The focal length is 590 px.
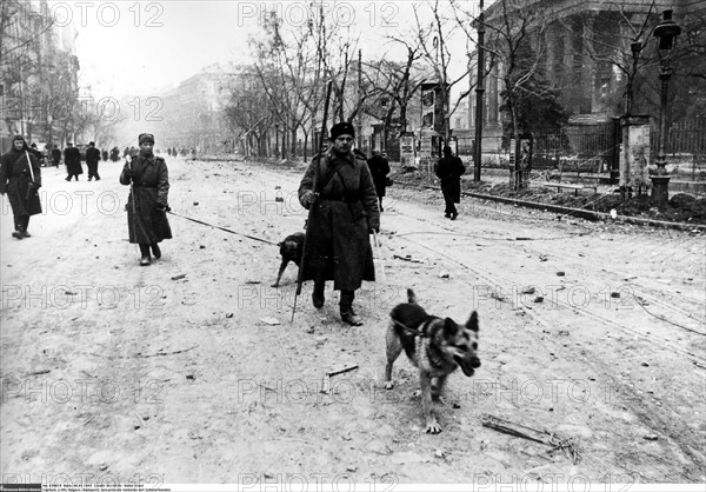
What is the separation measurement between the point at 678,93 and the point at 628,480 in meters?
40.3

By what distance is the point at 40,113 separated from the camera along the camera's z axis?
46688mm

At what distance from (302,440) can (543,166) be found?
25.3m

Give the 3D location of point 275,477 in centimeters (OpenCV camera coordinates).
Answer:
(-44, 133, 340)

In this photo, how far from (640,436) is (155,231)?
720 centimetres

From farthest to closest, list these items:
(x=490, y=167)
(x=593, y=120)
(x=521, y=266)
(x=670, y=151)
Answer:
(x=593, y=120) > (x=490, y=167) > (x=670, y=151) > (x=521, y=266)

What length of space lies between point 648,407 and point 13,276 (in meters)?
7.62

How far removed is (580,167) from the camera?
23078 mm

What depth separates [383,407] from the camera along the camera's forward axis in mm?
4301

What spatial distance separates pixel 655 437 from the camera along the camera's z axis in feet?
13.2

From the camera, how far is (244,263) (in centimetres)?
909

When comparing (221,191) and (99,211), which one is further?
(221,191)

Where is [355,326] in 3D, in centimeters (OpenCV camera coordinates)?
(3, 83, 609)

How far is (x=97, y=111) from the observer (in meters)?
69.8

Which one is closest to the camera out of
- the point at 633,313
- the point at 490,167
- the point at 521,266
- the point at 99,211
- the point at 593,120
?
the point at 633,313

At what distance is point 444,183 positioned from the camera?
14.6 metres

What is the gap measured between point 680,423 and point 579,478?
134cm

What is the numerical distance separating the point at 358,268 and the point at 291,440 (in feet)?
8.00

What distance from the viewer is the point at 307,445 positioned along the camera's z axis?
3752 millimetres

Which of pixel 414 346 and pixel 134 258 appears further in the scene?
pixel 134 258

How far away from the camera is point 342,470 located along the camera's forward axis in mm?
3496

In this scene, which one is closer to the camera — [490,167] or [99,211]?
[99,211]

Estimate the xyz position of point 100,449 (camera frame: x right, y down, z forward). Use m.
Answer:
(-1.56, 1.26, 3.66)
